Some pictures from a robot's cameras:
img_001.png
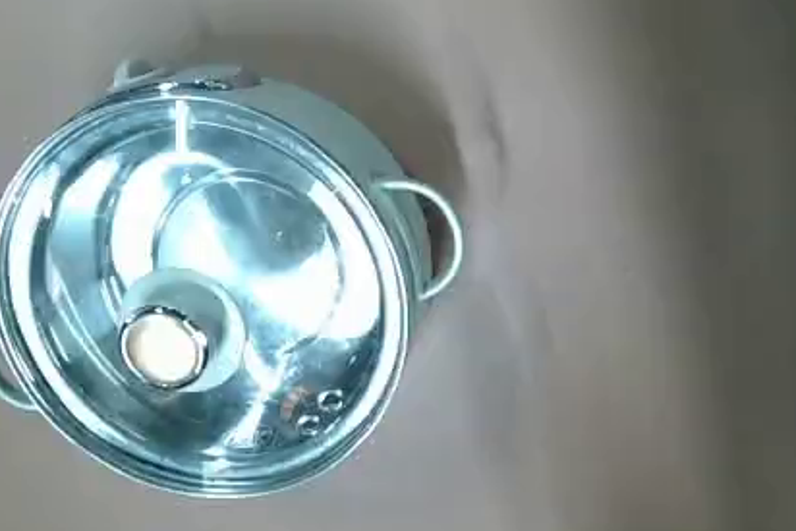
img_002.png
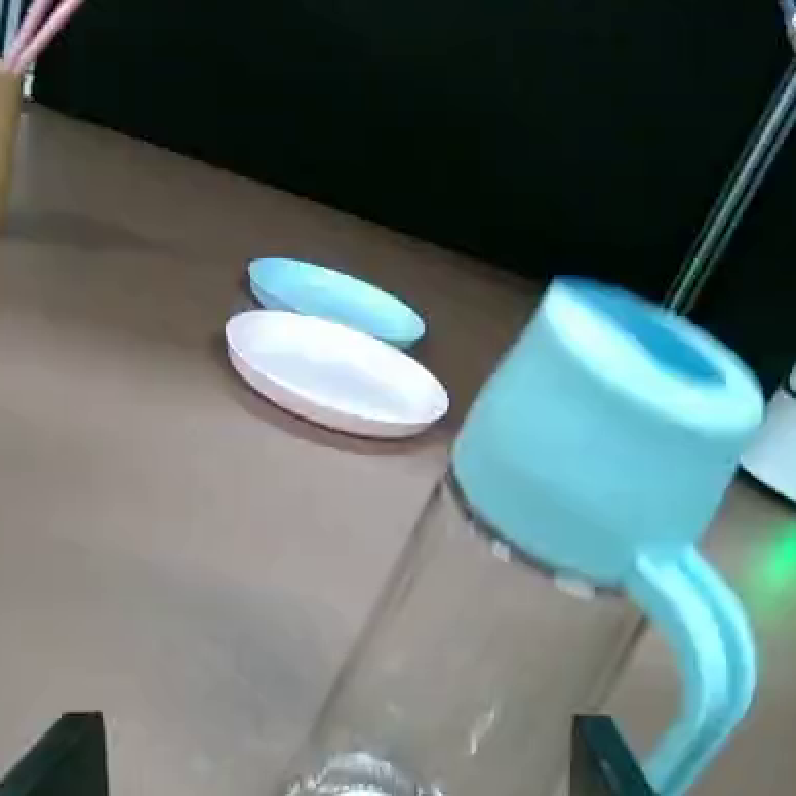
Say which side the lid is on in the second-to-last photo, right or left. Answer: Left
